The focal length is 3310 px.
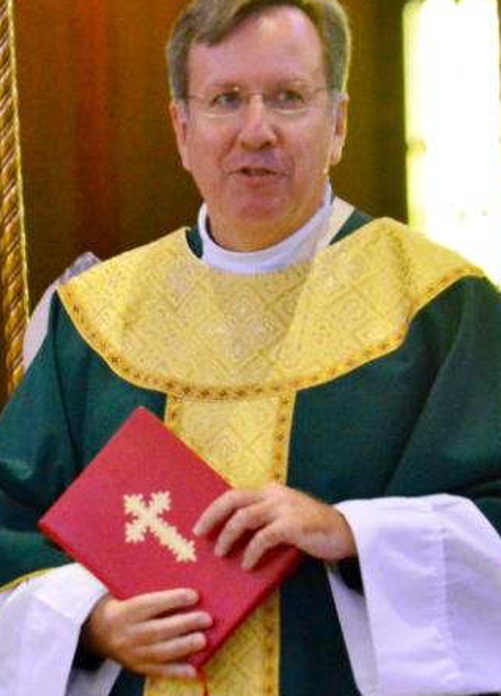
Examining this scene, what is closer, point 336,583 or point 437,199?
point 336,583

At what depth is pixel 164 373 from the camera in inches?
186

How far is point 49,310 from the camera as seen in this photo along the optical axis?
499 cm

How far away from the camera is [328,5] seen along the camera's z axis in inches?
182

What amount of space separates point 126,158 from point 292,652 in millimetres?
6613

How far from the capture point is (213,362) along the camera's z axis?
4710mm

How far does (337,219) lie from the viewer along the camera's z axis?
478 centimetres

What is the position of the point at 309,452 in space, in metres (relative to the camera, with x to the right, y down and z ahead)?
(0.08, 0.14, 4.49)

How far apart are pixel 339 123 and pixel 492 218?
7421 millimetres

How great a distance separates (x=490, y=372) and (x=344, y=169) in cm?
715

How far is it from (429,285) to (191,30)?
19.2 inches

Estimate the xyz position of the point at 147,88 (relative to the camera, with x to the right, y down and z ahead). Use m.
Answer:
(-0.34, -0.85, 10.89)

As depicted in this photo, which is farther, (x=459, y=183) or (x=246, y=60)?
(x=459, y=183)

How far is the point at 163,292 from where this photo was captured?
4863 millimetres

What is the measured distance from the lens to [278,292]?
472 cm

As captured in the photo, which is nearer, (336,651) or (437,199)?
(336,651)

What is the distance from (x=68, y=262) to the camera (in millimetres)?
10724

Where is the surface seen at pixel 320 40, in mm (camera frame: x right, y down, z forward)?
(97, -425, 4575)

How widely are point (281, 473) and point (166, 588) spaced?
301 mm

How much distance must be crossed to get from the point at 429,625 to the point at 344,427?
1.23ft

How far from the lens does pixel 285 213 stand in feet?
15.0
